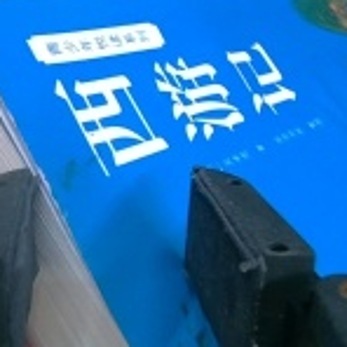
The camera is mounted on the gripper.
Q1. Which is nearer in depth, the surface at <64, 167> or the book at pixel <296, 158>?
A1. surface at <64, 167>

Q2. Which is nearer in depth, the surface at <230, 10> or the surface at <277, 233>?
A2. surface at <277, 233>

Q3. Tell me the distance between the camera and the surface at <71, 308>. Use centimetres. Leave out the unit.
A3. 9.1

